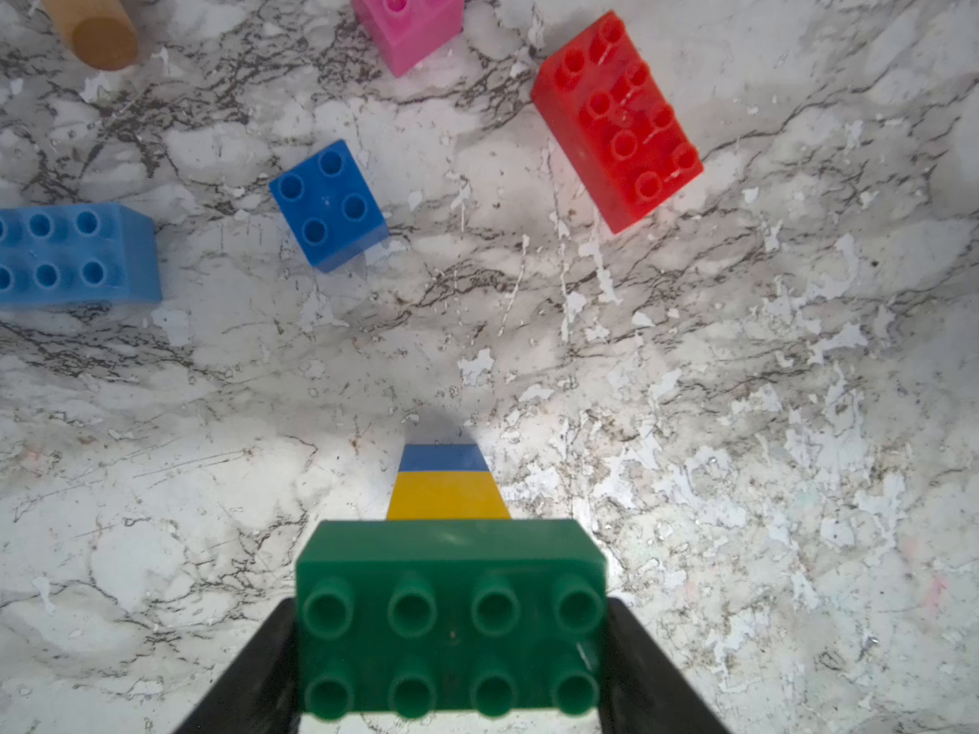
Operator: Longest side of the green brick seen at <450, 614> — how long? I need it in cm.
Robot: 5 cm
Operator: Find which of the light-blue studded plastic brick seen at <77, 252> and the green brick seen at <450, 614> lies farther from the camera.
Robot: the light-blue studded plastic brick
